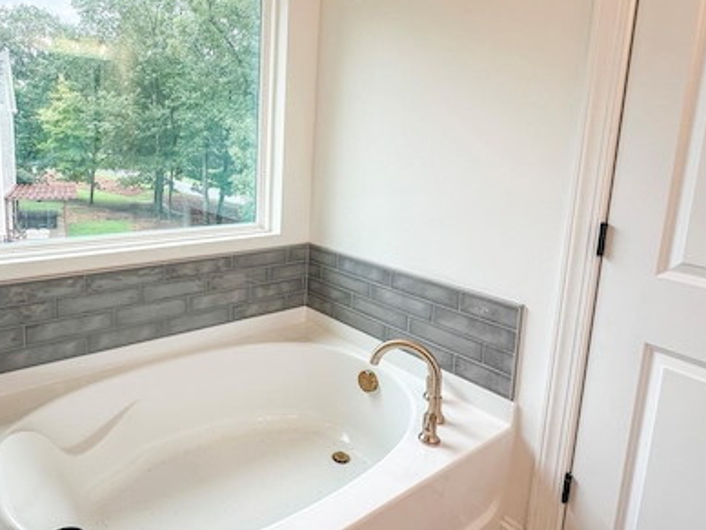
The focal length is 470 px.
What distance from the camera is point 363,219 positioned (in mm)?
2077

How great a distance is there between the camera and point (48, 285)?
1.53m

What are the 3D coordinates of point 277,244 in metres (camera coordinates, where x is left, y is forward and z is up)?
(0.38, 2.23, 0.11)

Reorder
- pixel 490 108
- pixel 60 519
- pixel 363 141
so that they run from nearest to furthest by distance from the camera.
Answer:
pixel 60 519 → pixel 490 108 → pixel 363 141

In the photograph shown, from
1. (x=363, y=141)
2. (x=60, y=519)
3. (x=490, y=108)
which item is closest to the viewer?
(x=60, y=519)

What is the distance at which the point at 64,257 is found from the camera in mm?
1552

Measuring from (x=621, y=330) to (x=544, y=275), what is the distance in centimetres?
23

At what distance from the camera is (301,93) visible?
2111 millimetres

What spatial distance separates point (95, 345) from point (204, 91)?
3.72 feet

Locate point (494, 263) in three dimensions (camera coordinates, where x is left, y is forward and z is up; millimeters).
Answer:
(-452, 1713, 21)

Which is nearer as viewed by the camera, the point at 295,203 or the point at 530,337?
the point at 530,337

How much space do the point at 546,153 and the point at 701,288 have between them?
504mm

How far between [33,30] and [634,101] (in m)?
1.87

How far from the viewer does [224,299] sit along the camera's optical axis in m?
2.08

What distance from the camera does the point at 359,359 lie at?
2125mm

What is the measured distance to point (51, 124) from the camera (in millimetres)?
1483

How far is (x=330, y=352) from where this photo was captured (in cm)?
218

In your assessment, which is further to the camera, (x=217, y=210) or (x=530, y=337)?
(x=217, y=210)

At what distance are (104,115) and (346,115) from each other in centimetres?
102

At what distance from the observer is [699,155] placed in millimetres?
1303

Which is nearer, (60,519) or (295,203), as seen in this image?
(60,519)

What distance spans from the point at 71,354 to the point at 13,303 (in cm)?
29

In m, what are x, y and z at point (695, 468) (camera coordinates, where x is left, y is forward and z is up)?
(-0.84, 1.45, -0.50)
